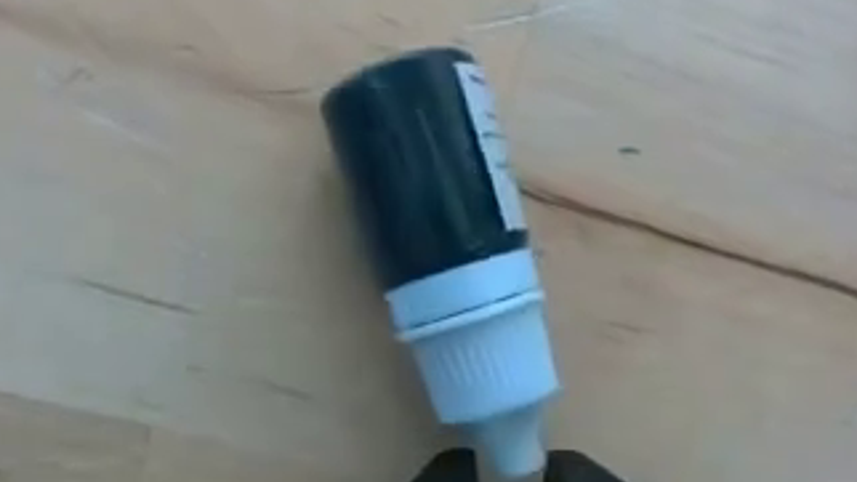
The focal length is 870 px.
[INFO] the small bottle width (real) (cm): 1.5
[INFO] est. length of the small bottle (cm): 4.7
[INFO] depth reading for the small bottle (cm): 8.5
